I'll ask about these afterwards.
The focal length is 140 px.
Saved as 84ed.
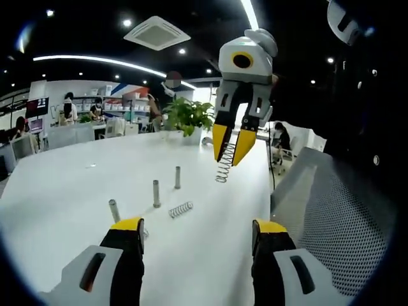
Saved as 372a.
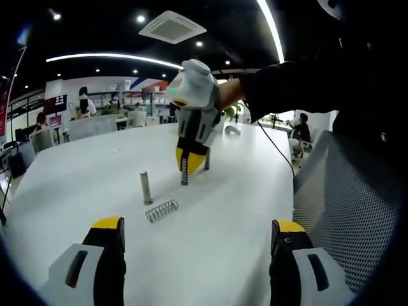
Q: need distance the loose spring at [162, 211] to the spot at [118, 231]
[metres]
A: Roughly 0.129 m.
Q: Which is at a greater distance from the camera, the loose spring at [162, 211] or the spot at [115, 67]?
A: The spot at [115, 67].
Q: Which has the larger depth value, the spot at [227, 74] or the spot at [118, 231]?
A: The spot at [227, 74].
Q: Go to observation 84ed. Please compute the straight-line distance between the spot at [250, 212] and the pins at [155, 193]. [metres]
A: Roughly 0.201 m.
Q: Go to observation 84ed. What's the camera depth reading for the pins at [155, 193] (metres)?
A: Roughly 0.241 m.
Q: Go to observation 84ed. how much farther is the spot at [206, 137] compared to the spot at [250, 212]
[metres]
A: Roughly 0.722 m.
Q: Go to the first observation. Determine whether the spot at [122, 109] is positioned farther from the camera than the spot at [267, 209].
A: Yes.
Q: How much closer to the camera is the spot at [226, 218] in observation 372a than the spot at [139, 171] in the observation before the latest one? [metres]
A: 0.228 m.
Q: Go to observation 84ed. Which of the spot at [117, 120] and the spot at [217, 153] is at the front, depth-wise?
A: The spot at [217, 153].
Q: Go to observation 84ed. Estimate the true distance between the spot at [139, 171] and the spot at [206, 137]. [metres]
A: Roughly 0.650 m.
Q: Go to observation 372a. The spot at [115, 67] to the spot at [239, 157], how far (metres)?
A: Roughly 4.844 m.
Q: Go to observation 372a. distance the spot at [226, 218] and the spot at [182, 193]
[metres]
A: Roughly 0.099 m.
